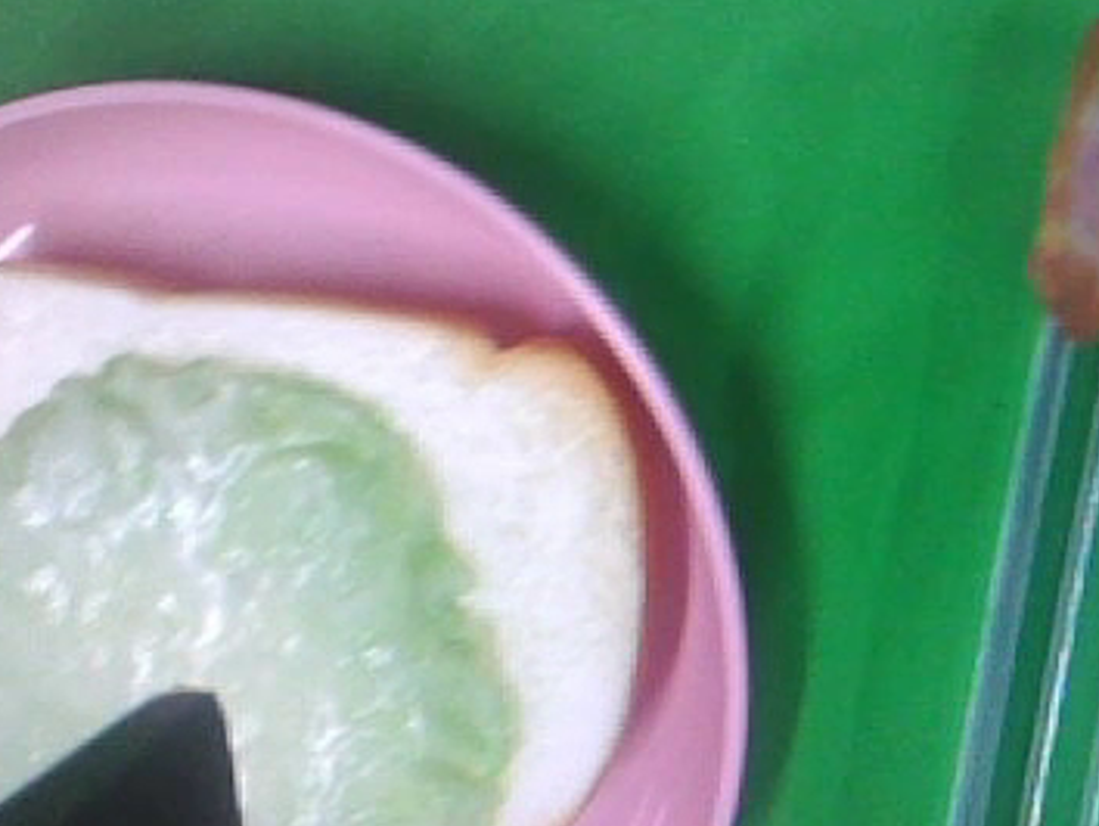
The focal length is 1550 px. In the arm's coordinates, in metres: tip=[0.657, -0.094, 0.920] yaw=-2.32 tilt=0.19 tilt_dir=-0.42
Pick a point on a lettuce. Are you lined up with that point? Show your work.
Lettuce: pixel (200, 619)
Where the gripper would land: (809, 363)
Gap right in the picture ~ -0.110 m
Gap up in the picture ~ -0.045 m
Picture right, in the arm's axes = (cos(yaw), sin(yaw)) = (cos(-2.32), sin(-2.32)) = (-0.681, -0.732)
Picture up, in the arm's axes = (-sin(yaw), cos(yaw)) = (0.732, -0.681)
Move = gap right * picture right + gap up * picture up = -0.110 * (-0.681, -0.732) + (-0.045) * (0.732, -0.681) = (0.042, 0.111) m
Target = tip + move = (0.657, -0.094) + (0.042, 0.111) = (0.699, 0.017) m
Distance to move = sqrt(0.042**2 + 0.111**2) = 0.119 m
Lined up (within 0.02 m)? 0.119 >= 0.02, so no
